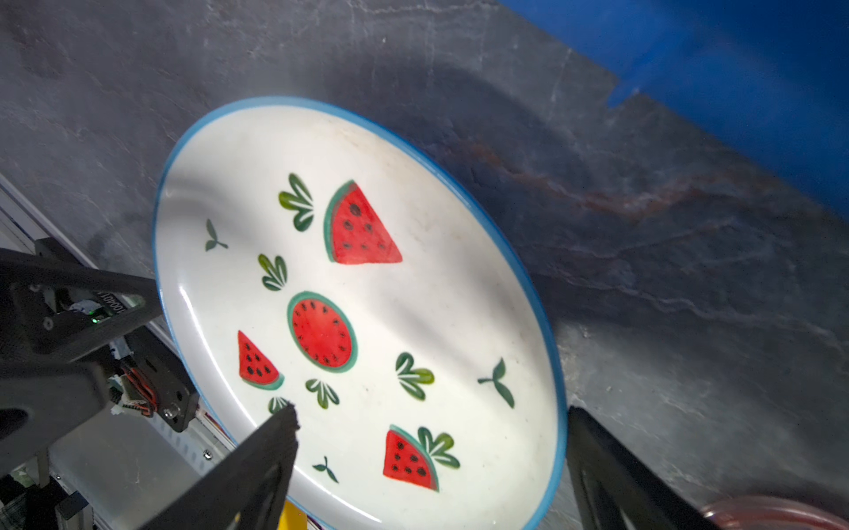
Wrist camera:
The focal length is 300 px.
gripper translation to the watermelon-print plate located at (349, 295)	left: 0.032 m, up: 0.017 m, forward: 0.044 m
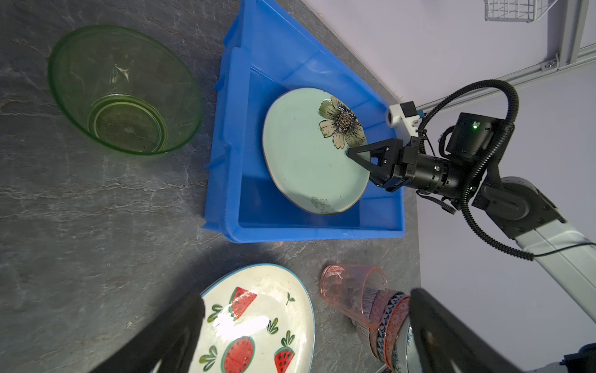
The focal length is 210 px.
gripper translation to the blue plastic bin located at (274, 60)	left: 0.036 m, up: 0.101 m, forward: 0.292 m
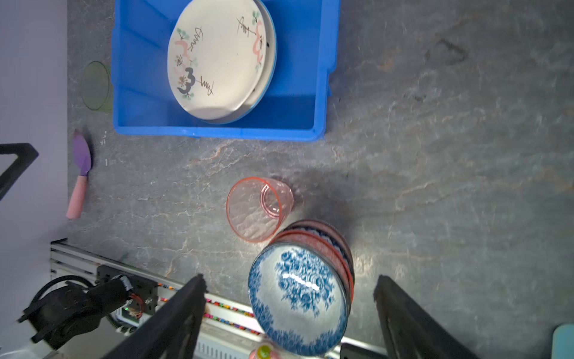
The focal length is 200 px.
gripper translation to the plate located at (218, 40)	left: 0.119 m, up: 0.122 m, forward: 0.342 m
